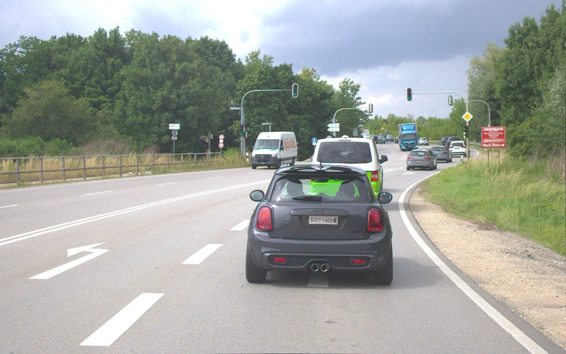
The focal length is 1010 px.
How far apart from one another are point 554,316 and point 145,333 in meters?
4.39

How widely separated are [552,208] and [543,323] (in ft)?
50.0

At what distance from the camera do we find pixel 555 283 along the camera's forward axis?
1330cm

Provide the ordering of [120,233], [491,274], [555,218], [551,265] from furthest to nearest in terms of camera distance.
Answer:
[555,218] → [120,233] → [551,265] → [491,274]

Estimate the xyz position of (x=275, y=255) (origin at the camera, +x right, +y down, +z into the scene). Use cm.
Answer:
(-7, 91, 1120)

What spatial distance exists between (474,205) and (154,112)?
171ft

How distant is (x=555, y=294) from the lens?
12112mm

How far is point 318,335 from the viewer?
8754 millimetres

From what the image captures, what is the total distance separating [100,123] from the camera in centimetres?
7543

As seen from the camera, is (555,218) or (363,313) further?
(555,218)

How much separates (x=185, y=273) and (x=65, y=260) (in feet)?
7.06

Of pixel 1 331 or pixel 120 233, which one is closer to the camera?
pixel 1 331

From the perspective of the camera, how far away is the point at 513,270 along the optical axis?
47.4ft

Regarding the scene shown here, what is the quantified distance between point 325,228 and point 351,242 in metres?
0.34

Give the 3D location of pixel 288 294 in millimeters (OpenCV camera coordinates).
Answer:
(84, 1341, 11301)

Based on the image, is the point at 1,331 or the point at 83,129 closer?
the point at 1,331

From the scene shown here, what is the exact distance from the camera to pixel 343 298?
1086 cm

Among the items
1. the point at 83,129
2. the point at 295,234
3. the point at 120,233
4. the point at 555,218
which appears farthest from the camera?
the point at 83,129

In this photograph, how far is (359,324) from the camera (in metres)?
9.32

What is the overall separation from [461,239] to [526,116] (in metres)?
52.5

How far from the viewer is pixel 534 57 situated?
2689 inches

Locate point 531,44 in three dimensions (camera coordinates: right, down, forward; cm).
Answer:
(1712, -875, 6920)

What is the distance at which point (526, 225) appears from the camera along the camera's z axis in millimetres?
22862
